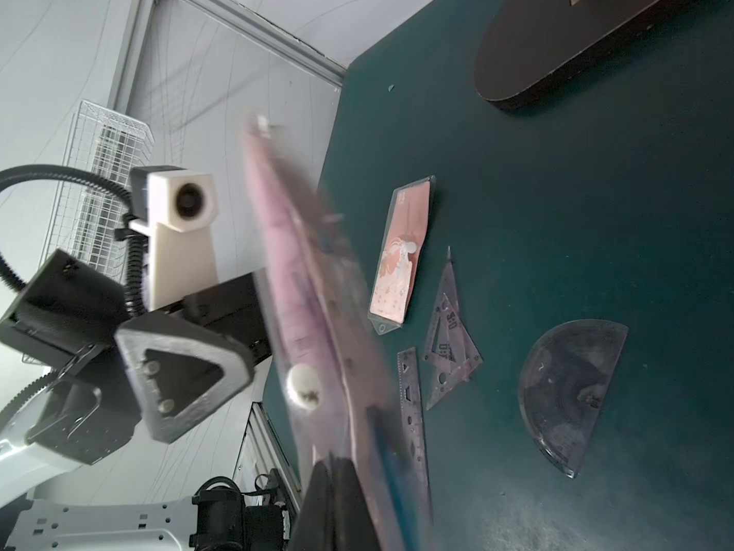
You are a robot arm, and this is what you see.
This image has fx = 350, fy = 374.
the depth at the protractor at (x=572, y=394)? Use cm. Round it.
Answer: Roughly 24 cm
Which sits further from the lens, the set square at (x=448, y=340) or the pink card at (x=404, y=254)?
Answer: The pink card
Report the longest visible dimension of the protractor at (x=572, y=394). Use cm. Round it.
Answer: Roughly 9 cm
